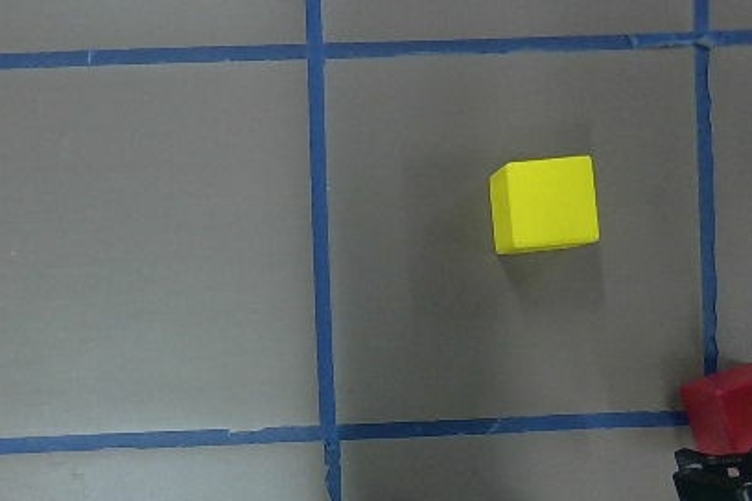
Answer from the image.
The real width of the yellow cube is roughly 0.058 m.
